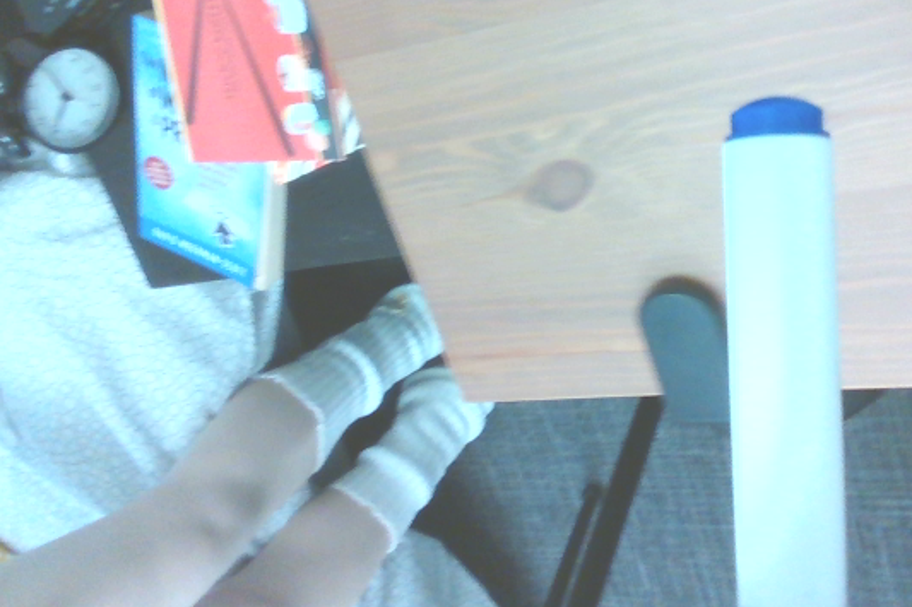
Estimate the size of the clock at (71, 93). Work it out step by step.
Real size ~ 8.3 cm
Edge pixels: (71, 48), (71, 151)
Size in the image = 151 - 48 = 103 px
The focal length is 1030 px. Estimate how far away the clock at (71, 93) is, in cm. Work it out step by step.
Distance from the camera = focal length * real size / size in the image = 1030 * 8.3 / 103 = 83.0 cm
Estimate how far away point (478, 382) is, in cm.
48.7
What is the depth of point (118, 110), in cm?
85.5
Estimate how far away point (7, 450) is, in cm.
107.4
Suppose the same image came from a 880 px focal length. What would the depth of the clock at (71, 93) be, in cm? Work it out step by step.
Distance from the camera = focal length * real size / size in the image = 880 * 8.3 / 103 = 70.9 cm
